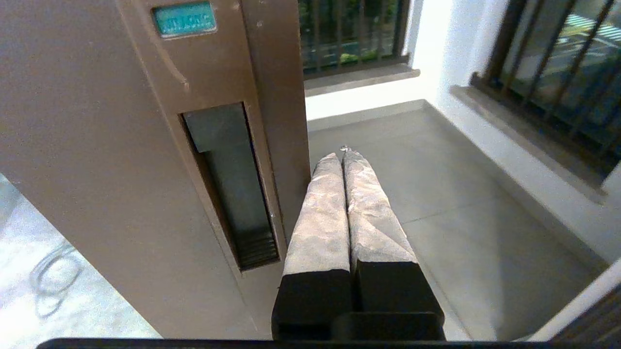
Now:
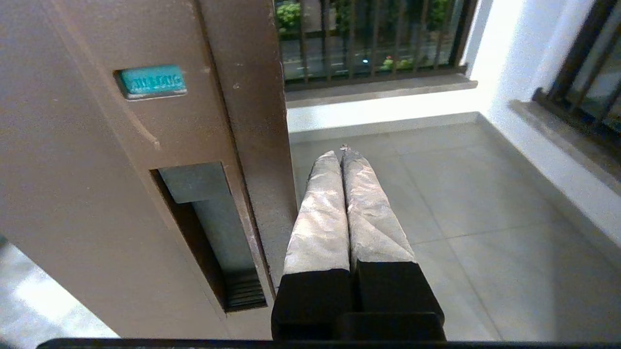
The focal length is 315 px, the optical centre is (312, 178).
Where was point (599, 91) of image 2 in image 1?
[524, 72]
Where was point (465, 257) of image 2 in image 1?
[419, 240]
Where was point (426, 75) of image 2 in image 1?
[371, 67]
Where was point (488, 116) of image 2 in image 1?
[434, 103]
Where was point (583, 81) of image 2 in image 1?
[511, 63]
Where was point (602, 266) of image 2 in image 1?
[540, 234]
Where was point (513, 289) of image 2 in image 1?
[464, 265]
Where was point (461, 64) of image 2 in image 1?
[403, 54]
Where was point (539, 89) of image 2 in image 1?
[475, 73]
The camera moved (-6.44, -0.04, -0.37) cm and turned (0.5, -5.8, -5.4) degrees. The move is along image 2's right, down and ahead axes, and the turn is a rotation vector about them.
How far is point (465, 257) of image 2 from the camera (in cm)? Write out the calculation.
Same point in image 1: (419, 240)
Lens distortion: small
Corrected for the turn = (419, 240) rotated by (-0.5, 5.8, 5.4) degrees = (449, 257)
Disparity in x = 449 - 465 = -16 px
Pixels from centre = 449 - 312 = 137 px
Depth = (focal length × move right - pixels from centre × move ahead) / disparity = (315 × (-6.44) - 137 × (-0.37)) / (-16) = (-2028.6 - (-50.69)) / (-16) = -1977.91 / (-16) = 123.6 cm
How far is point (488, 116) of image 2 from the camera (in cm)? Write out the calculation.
Same point in image 1: (434, 103)
Lens distortion: small
Corrected for the turn = (434, 103) rotated by (-0.5, 5.8, 5.4) degrees = (479, 116)
Disparity in x = 479 - 488 = -9 px, too small to triangulate
Estimated depth ≈ 180.4 cm
